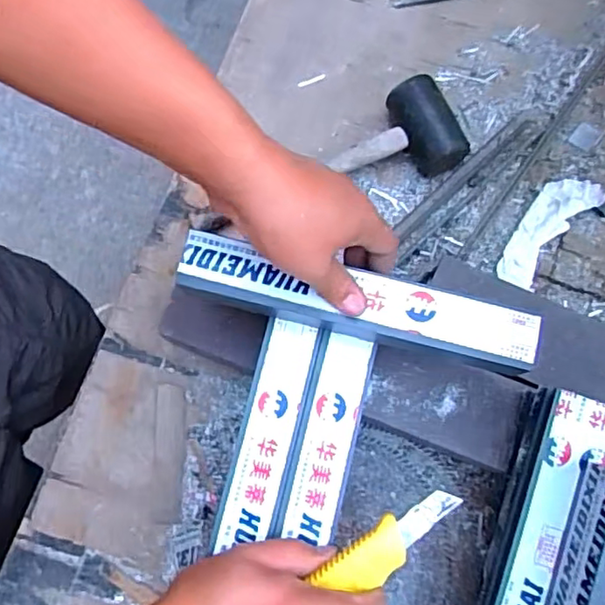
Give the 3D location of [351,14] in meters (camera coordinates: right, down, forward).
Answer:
(0.058, -0.344, 0.725)

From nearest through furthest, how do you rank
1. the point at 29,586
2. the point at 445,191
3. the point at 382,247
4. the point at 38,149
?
the point at 382,247
the point at 29,586
the point at 445,191
the point at 38,149

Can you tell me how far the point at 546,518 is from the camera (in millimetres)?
475

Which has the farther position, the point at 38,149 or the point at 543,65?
the point at 38,149

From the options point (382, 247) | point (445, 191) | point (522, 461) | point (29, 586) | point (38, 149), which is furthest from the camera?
point (38, 149)

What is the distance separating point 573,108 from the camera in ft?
2.314

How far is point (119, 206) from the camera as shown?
1.411 meters

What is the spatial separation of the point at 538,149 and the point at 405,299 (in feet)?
1.175

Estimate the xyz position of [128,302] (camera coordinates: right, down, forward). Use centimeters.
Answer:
(-18.4, 0.0, 64.2)

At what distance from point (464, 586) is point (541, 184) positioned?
435 mm

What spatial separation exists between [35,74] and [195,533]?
0.454 meters

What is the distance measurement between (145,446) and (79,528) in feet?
0.321

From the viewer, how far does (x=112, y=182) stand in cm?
141.9

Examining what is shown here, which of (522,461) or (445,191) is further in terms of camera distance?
(445,191)

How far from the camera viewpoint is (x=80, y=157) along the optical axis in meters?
1.434

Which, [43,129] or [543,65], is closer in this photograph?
[543,65]

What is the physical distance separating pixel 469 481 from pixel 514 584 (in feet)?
0.514

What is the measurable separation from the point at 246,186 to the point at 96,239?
3.737 ft

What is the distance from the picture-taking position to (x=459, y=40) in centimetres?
72.2

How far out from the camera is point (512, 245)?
0.669 metres

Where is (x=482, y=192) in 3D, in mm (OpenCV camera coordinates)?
(202, -123, 682)

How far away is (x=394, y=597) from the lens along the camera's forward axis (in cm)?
58.9

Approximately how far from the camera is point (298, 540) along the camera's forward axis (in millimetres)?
435
